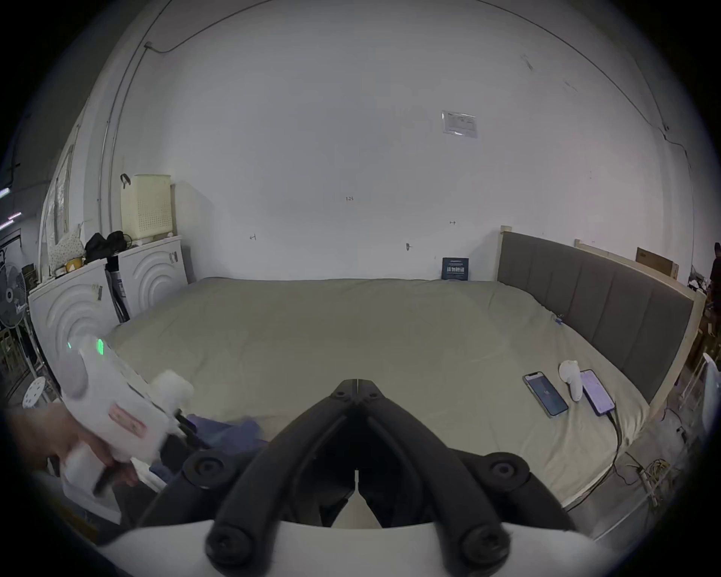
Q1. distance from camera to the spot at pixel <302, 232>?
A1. Close to 1225 mm.

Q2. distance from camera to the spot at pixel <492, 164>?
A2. Close to 1013 mm.

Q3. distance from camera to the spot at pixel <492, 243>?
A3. Close to 1178 mm.

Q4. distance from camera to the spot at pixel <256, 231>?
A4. Close to 1235 mm.

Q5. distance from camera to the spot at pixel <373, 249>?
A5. Close to 1240 mm.

